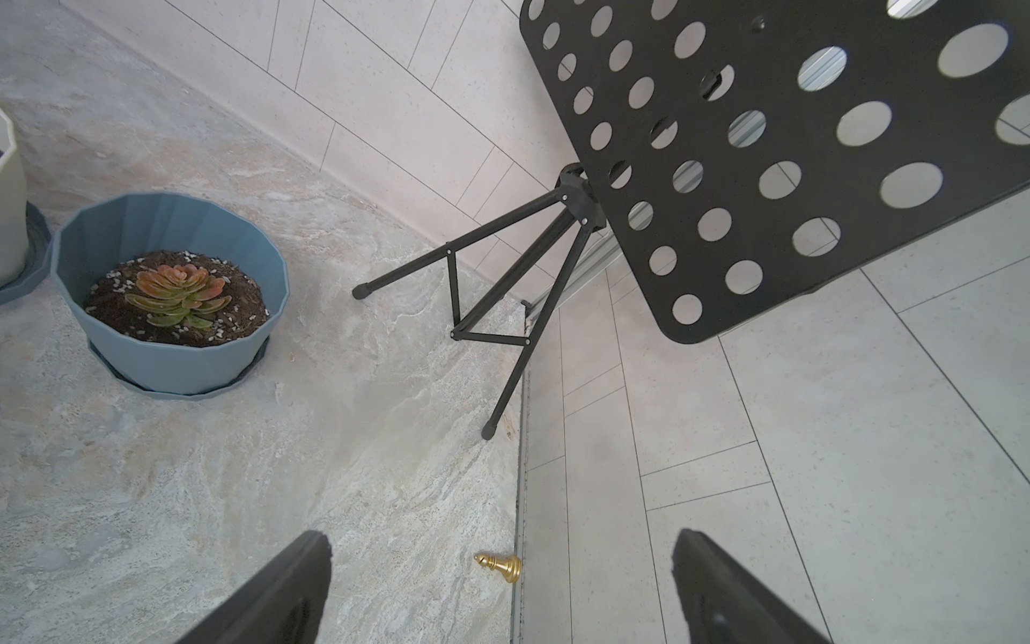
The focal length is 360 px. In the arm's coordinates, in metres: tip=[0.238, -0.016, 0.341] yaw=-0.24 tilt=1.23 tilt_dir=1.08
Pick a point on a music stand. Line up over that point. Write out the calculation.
Music stand: at (713, 68)
Spot straight below the gripper: (273, 621)
Gap right in the image ≈ 0.117 m
Gap up in the image ≈ 0.296 m
Image right, in the arm's axes = (cos(yaw), sin(yaw)) = (cos(-0.24), sin(-0.24)) = (0.971, -0.238)
Image up, in the arm's axes = (-sin(yaw), cos(yaw)) = (0.238, 0.971)
Move = gap right × image right + gap up × image up = 0.117 × (0.971, -0.238) + 0.296 × (0.238, 0.971) = (0.184, 0.260) m
Target = tip + move = (0.238, -0.016) + (0.184, 0.260) = (0.422, 0.244) m
Length of the move = √(0.184² + 0.260²) = 0.319 m
Lined up to begin with (within 0.02 m)? 0.319 ≥ 0.02, so no
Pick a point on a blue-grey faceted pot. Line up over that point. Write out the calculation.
Blue-grey faceted pot: at (134, 224)
Spot straight below the gripper: (273, 621)
Gap right in the image ≈ -0.209 m
Gap up in the image ≈ 0.234 m
Image right, in the arm's axes = (cos(yaw), sin(yaw)) = (cos(-0.24), sin(-0.24)) = (0.971, -0.238)
Image up, in the arm's axes = (-sin(yaw), cos(yaw)) = (0.238, 0.971)
Move = gap right × image right + gap up × image up = -0.209 × (0.971, -0.238) + 0.234 × (0.238, 0.971) = (-0.147, 0.277) m
Target = tip + move = (0.238, -0.016) + (-0.147, 0.277) = (0.091, 0.261) m
Length of the move = √((-0.147)² + 0.277²) = 0.314 m
Lined up to begin with (within 0.02 m)? 0.314 ≥ 0.02, so no
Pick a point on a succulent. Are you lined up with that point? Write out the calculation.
Succulent: at (184, 291)
Spot straight below the gripper: (273, 621)
Gap right in the image ≈ -0.158 m
Gap up in the image ≈ 0.200 m
Image right, in the arm's axes = (cos(yaw), sin(yaw)) = (cos(-0.24), sin(-0.24)) = (0.971, -0.238)
Image up, in the arm's axes = (-sin(yaw), cos(yaw)) = (0.238, 0.971)
Move = gap right × image right + gap up × image up = -0.158 × (0.971, -0.238) + 0.200 × (0.238, 0.971) = (-0.106, 0.232) m
Target = tip + move = (0.238, -0.016) + (-0.106, 0.232) = (0.132, 0.216) m
Length of the move = √((-0.106)² + 0.232²) = 0.255 m
Lined up (within 0.02 m)? 0.255 ≥ 0.02, so no
